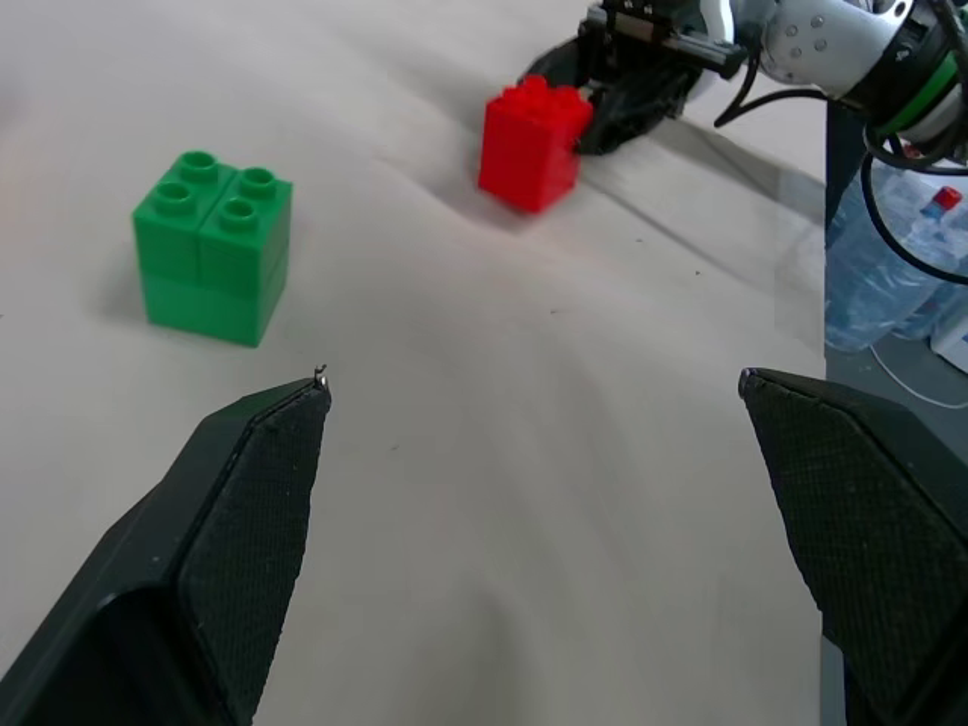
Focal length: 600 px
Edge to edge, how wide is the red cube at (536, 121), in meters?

Just about 0.04 m.

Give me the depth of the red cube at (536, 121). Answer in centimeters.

The camera is 24 cm from the red cube at (536, 121).

